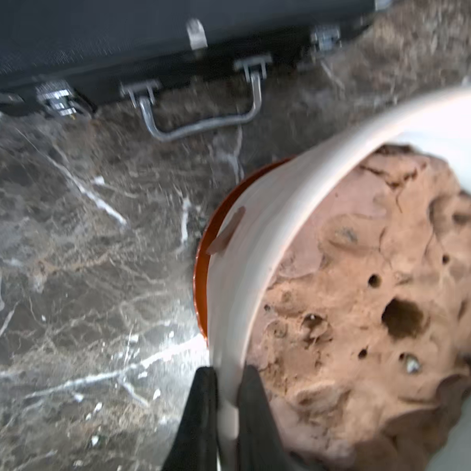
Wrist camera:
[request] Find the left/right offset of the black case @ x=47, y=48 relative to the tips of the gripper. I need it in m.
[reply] 0.117m to the left, more or less.
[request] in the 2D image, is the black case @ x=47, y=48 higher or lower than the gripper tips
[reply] In the 2D image, the black case @ x=47, y=48 appears higher than the gripper tips.
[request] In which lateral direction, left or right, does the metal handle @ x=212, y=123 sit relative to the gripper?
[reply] Left!
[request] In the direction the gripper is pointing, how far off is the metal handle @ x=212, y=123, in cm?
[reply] Around 19.3cm forward.
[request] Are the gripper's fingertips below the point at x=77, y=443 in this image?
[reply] Nope.
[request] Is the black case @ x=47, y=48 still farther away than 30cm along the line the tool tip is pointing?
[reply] nope
